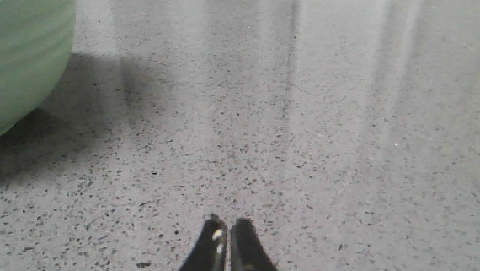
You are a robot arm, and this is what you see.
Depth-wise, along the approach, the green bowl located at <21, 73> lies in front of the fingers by 12cm.
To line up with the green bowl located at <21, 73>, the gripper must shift left.
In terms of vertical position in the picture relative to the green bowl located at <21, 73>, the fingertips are further down.
